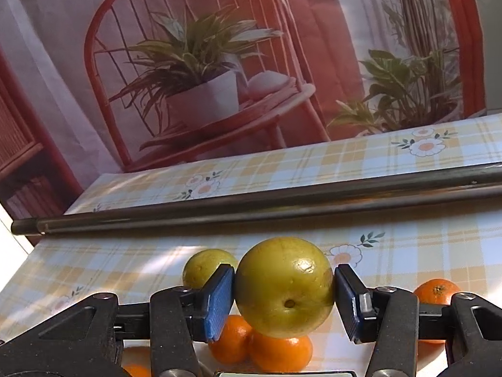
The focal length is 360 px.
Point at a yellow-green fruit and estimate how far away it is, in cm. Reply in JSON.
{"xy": [283, 283], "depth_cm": 12.3}
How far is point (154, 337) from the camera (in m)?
0.072
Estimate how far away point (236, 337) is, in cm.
21.5
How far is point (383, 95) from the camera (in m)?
0.795
